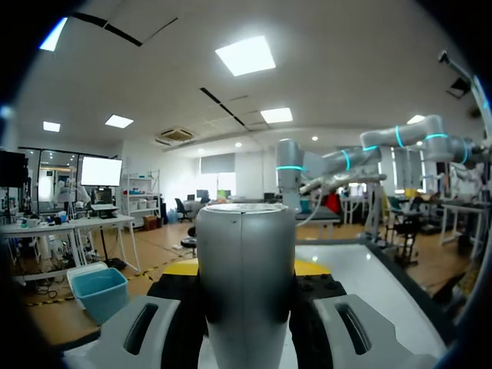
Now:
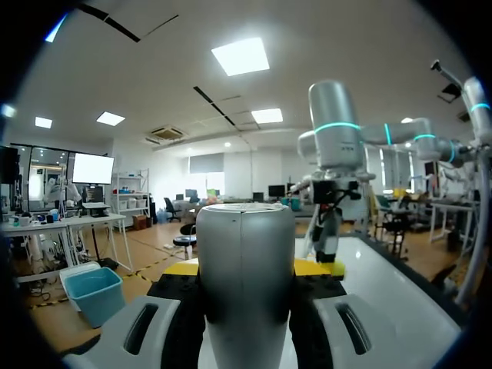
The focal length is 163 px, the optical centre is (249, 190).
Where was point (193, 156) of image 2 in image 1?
[204, 157]
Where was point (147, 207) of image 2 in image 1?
[157, 208]
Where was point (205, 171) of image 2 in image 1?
[216, 172]
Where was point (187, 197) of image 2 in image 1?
[199, 198]
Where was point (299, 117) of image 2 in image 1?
[308, 116]
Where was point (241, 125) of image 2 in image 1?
[251, 125]
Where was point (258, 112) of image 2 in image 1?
[267, 112]
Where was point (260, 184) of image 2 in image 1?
[271, 185]
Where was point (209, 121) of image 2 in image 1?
[218, 122]
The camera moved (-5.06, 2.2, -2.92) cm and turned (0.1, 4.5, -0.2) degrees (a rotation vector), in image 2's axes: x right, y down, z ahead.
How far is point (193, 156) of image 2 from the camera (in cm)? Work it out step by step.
Same point in image 1: (204, 157)
Lens distortion: small
Corrected for the turn = (204, 157) rotated by (-0.1, -4.5, 0.2) degrees = (190, 156)
Parallax in x = 190 - 193 = -3 px, too small to triangulate
Estimated depth ≈ 544.9 cm
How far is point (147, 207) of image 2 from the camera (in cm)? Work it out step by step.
Same point in image 1: (157, 208)
Lens distortion: too large to triangulate
Estimated depth ≈ 410.4 cm
